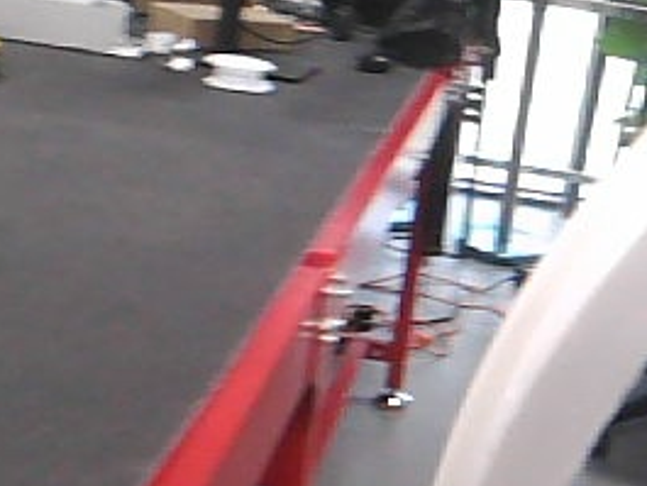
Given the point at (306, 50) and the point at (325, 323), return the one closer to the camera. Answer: the point at (325, 323)
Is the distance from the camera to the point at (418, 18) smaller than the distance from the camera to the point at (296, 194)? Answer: no
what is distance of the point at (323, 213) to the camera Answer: 1.31 meters
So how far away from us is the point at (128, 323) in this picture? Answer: 0.99 meters
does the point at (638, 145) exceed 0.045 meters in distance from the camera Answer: yes
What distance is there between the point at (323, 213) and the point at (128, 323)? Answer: 0.37 meters
